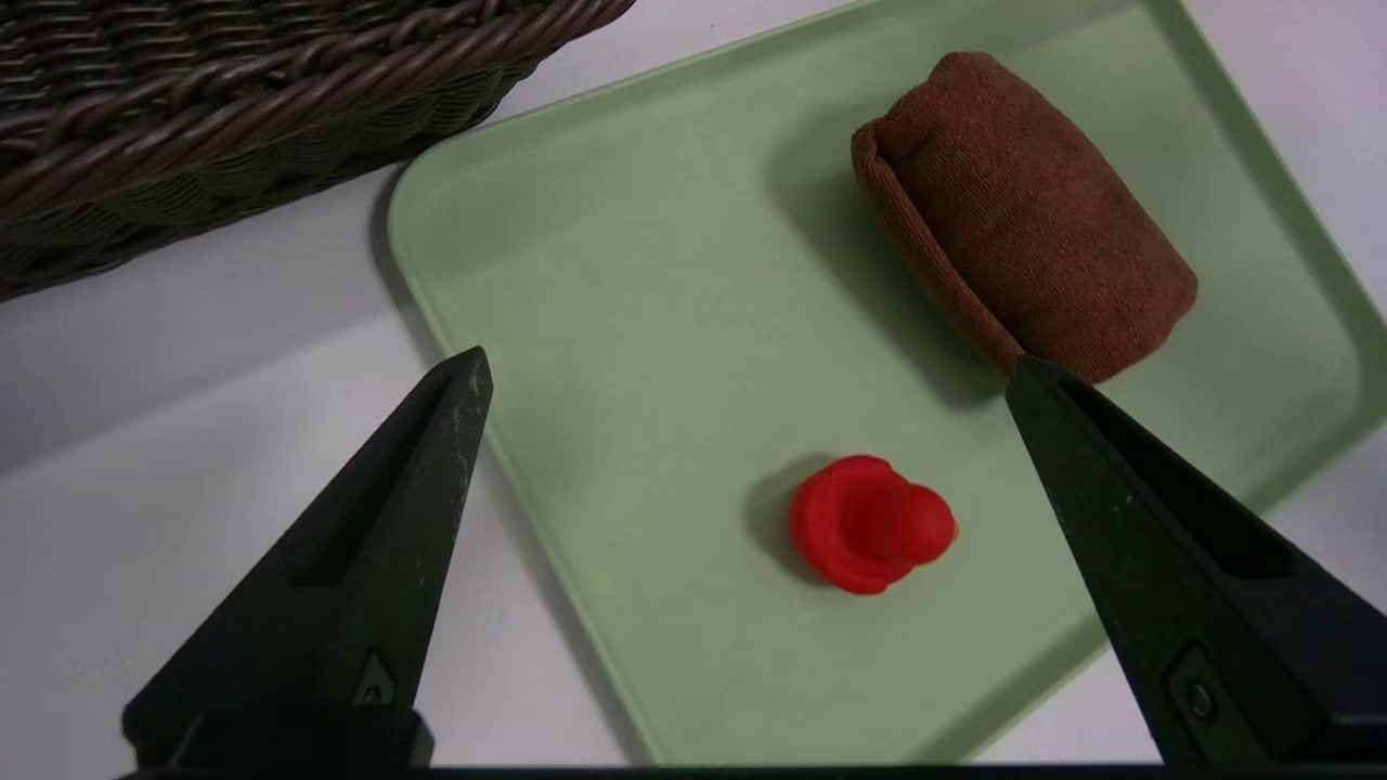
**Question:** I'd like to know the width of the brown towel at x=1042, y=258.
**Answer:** 7.5 centimetres

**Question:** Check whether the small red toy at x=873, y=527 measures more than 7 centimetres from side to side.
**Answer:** nope

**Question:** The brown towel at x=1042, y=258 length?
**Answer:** 11.8 centimetres

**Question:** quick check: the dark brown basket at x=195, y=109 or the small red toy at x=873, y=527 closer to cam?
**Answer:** the dark brown basket

